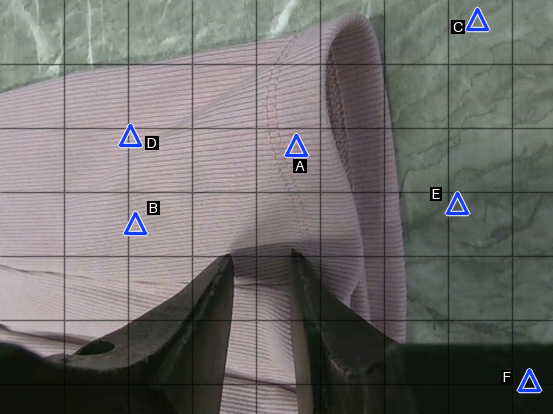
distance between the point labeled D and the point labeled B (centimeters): 3.2
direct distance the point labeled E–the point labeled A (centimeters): 4.8
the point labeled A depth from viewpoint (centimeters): 13.0
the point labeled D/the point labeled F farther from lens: point labeled D
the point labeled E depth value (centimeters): 12.5
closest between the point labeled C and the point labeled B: point labeled C
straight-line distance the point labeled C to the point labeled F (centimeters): 10.2
